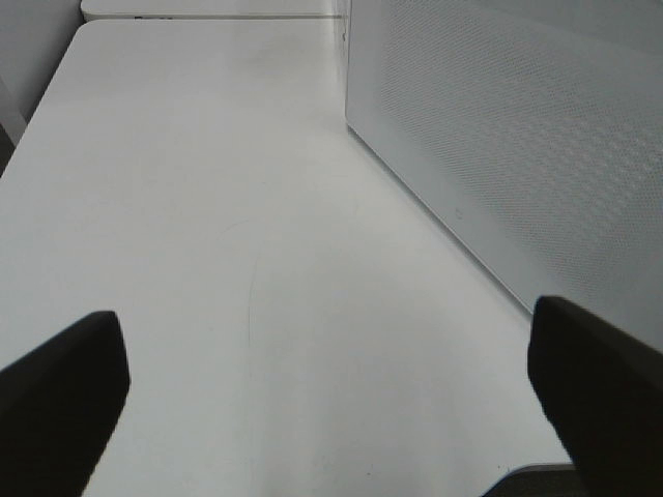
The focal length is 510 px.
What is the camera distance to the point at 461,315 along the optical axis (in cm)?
40.9

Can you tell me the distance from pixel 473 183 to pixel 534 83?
0.102 metres

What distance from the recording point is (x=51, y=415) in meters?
0.091

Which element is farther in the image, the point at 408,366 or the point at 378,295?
the point at 378,295

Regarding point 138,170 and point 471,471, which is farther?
point 138,170

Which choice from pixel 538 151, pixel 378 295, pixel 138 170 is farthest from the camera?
pixel 138 170

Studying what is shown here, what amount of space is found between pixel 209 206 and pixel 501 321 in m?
0.277

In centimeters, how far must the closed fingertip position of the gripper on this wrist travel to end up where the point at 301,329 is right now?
28.4

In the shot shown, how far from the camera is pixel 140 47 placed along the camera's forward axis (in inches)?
25.92

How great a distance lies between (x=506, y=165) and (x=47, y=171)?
431mm

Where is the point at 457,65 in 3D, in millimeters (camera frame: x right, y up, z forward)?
(91, 114, 367)

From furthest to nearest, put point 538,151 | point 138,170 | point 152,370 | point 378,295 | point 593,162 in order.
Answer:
point 138,170 → point 378,295 → point 152,370 → point 538,151 → point 593,162

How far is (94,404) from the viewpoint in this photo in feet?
0.348

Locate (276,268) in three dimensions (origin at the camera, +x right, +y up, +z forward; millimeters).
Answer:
(-46, -37, 437)

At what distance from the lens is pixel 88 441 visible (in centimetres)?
10.4

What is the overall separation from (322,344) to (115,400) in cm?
28.5

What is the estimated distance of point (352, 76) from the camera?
1.636ft

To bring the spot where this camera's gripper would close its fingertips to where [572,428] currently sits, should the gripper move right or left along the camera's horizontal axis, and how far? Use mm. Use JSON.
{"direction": "right", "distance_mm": 50}

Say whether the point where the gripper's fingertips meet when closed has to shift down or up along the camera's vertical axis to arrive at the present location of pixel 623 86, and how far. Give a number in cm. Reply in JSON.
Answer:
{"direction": "up", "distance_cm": 10.4}

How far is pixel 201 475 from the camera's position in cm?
33.1

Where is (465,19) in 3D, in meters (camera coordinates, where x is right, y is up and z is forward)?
(0.091, 0.138, 0.344)

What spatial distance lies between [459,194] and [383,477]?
0.222m

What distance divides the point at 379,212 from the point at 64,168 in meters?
0.316

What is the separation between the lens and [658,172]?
267mm

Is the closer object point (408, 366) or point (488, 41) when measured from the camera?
point (488, 41)

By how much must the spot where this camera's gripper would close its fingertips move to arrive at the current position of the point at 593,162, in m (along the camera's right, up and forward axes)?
(0.153, 0.069, 0.179)

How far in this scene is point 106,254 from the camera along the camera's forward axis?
446mm
